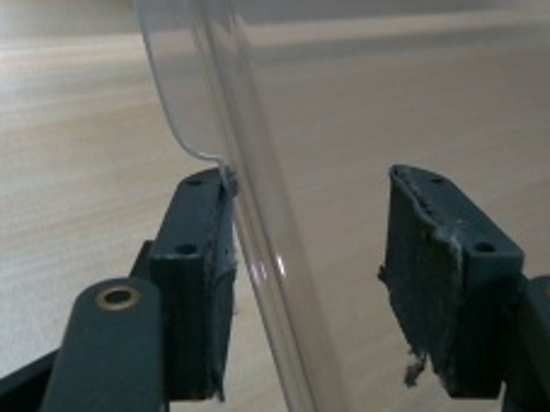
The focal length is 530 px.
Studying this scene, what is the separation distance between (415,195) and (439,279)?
0.02m

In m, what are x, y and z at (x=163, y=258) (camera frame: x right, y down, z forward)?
(-0.016, 0.007, 0.074)

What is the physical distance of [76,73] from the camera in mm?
187

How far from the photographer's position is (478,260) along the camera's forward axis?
7.3 centimetres

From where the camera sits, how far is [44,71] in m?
0.18

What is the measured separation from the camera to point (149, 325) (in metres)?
0.07

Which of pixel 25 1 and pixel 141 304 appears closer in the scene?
pixel 141 304

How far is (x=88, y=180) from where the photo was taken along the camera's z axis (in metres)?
0.17

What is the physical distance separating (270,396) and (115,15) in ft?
0.51

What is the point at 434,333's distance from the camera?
8.3cm

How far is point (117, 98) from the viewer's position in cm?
18.8

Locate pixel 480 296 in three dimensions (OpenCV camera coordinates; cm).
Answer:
(2.9, 1.3, 7.5)

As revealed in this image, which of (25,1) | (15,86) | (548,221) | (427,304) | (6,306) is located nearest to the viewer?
(427,304)

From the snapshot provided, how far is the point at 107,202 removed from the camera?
0.17 m

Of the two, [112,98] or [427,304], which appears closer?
[427,304]

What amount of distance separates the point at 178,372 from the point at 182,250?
17 mm

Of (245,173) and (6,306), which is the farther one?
(6,306)

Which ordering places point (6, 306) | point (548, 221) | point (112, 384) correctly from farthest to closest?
point (548, 221)
point (6, 306)
point (112, 384)

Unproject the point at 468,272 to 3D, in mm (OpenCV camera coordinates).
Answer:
(27, 9, 74)

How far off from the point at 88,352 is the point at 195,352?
0.75 inches

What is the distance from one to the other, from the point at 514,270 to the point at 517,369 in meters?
0.01

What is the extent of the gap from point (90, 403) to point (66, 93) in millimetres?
150

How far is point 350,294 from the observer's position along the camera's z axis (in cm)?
16.5
